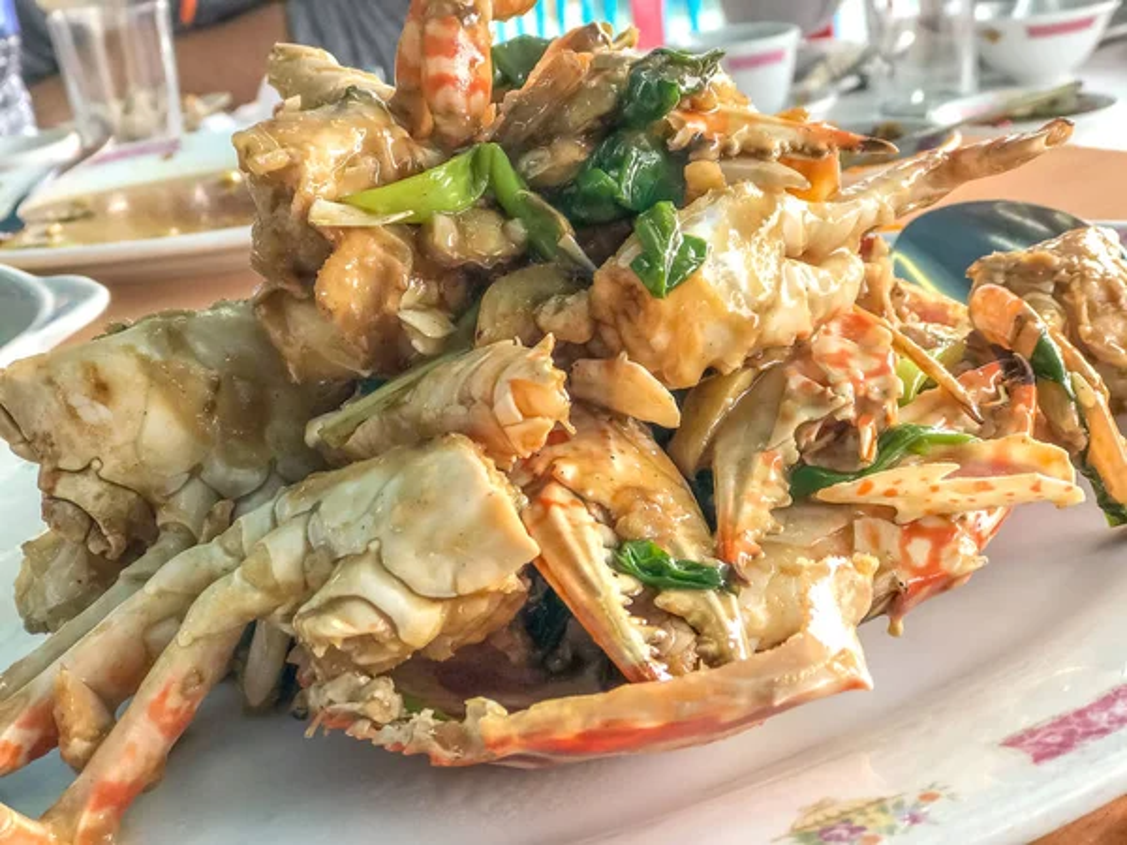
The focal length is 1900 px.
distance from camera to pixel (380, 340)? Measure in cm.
about 45.3 centimeters
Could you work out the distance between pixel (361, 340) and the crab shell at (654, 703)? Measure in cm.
about 11.4 centimeters
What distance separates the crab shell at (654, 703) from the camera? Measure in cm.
about 39.6 centimeters
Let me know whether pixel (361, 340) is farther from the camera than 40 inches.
no
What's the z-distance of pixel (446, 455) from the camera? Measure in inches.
about 16.2 inches
